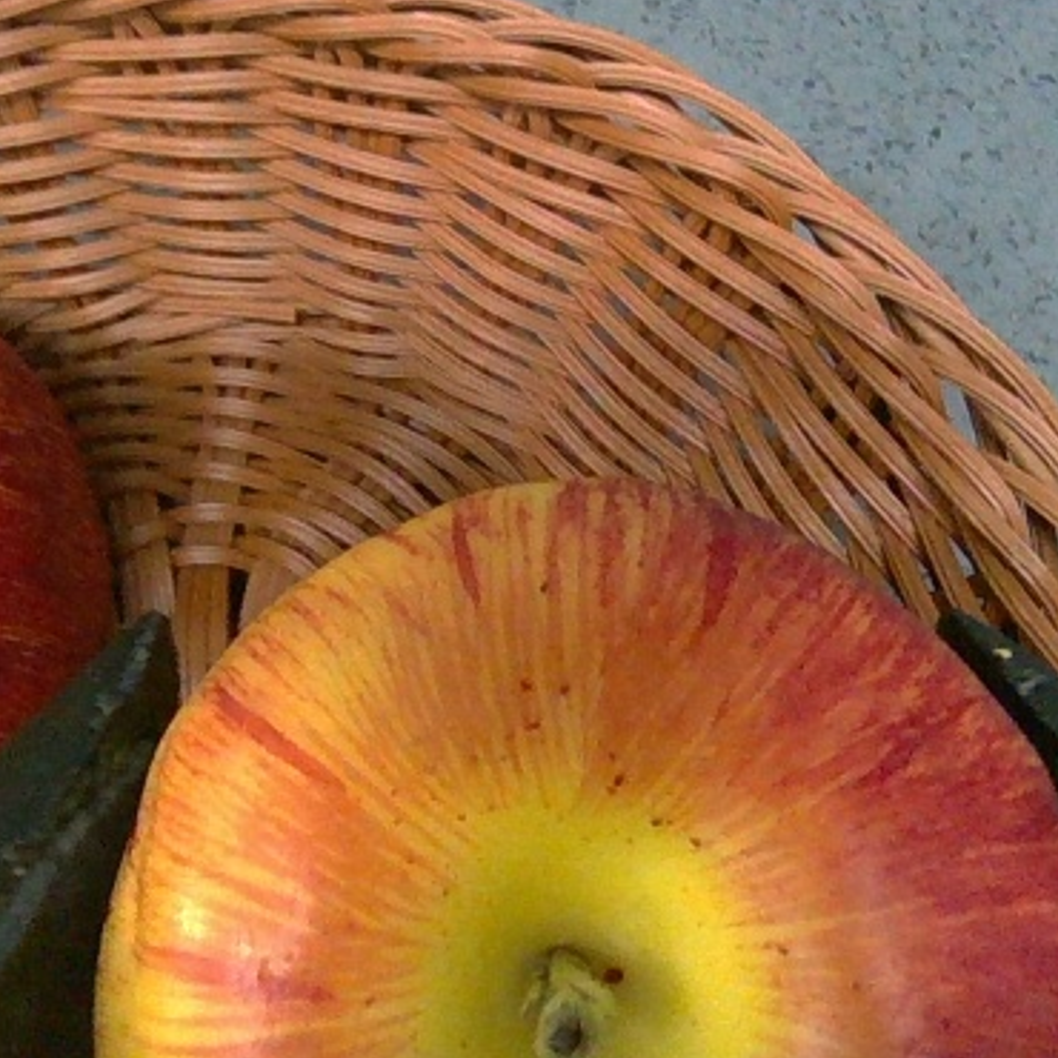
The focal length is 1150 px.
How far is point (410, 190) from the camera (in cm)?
16.5
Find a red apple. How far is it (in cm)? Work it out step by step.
Location: (661, 750)
Endpoints: (152, 770), (1045, 770)
Span in the image = 1045 - 152 = 893 px
Real span ~ 5.6 cm
Depth = focal length * real span / span in the image = 1150 * 5.6 / 893 = 7.2 cm
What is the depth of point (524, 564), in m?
0.072
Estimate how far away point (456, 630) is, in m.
0.070
